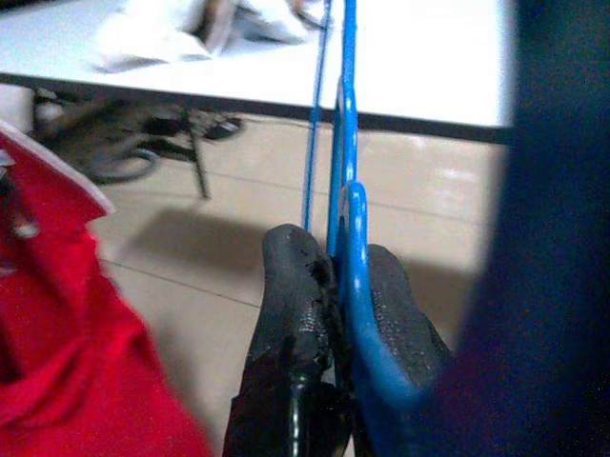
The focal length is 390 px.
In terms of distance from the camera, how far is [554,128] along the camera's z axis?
0.270ft

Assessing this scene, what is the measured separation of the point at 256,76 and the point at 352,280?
0.38m

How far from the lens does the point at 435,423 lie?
59 mm

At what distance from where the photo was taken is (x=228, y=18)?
0.46m

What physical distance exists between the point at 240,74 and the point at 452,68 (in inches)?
8.89

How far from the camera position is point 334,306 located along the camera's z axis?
0.228 ft

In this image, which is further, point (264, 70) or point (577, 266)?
point (264, 70)

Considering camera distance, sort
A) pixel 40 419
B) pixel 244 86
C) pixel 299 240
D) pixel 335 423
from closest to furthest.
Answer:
1. pixel 335 423
2. pixel 299 240
3. pixel 40 419
4. pixel 244 86

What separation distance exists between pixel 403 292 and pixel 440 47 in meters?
0.48

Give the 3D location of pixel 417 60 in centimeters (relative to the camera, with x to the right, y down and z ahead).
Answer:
(12.8, -18.3, 42.9)

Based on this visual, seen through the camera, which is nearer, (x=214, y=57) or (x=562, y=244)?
(x=562, y=244)

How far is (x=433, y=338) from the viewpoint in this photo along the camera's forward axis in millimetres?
68

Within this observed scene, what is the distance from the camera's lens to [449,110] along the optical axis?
0.33 m

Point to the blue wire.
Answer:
[343,142]

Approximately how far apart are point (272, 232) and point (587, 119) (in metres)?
0.07

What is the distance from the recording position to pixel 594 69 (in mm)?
77

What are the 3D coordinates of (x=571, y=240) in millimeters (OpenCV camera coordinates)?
(54, 3, 77)

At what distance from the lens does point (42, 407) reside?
0.29 metres
